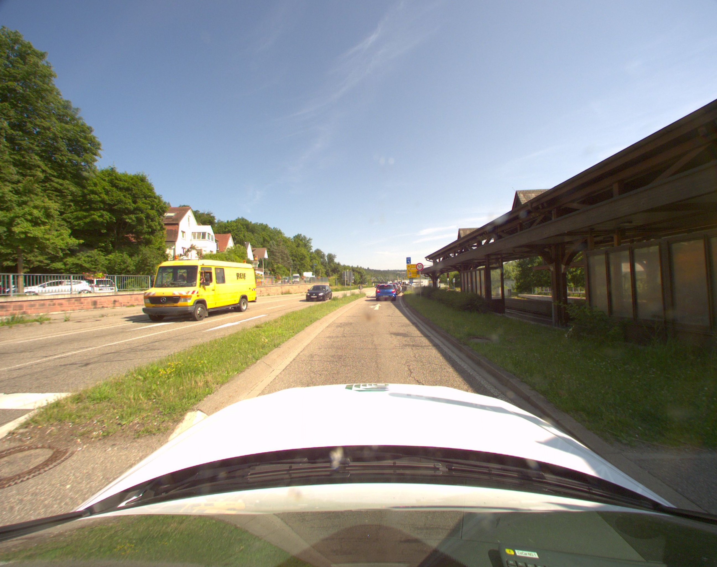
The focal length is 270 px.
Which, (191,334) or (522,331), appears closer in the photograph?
(522,331)

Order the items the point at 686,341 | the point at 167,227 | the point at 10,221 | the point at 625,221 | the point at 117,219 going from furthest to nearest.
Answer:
the point at 167,227 → the point at 117,219 → the point at 10,221 → the point at 625,221 → the point at 686,341

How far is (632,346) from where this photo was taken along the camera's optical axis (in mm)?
5106

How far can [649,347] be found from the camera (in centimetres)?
459

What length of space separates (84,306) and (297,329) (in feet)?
49.4

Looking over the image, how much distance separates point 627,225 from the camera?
22.8 ft

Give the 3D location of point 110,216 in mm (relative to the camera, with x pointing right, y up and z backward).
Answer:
(-25102, 6375, -26621)

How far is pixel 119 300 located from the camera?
16.6m

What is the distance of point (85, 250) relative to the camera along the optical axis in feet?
88.8

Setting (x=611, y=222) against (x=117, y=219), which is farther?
(x=117, y=219)

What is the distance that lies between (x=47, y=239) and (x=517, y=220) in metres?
23.5

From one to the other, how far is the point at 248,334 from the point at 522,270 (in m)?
50.3

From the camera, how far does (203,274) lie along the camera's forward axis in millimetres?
12633

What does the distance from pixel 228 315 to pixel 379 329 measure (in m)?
8.25

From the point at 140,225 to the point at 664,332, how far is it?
3710 cm

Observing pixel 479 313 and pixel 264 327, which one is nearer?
pixel 264 327

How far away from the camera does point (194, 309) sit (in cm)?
1122

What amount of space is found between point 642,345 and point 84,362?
10.6 meters

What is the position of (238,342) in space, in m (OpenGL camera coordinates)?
(-2.74, -1.30, -5.85)

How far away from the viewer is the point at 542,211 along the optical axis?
408 inches

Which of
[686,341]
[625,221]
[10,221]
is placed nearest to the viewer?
[686,341]

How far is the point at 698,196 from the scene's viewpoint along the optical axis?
15.1 ft

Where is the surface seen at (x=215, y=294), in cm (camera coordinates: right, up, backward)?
(-700, -60, -1265)
